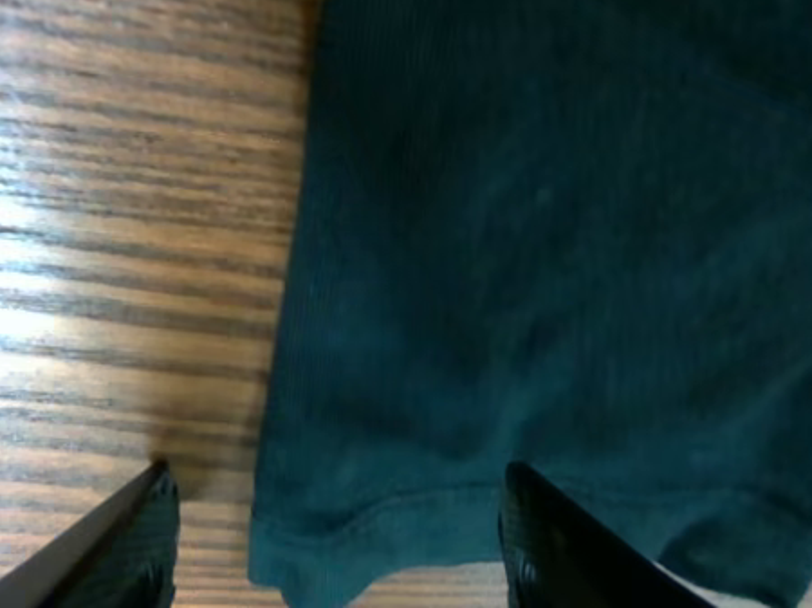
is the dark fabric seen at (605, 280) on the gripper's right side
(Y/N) Y.
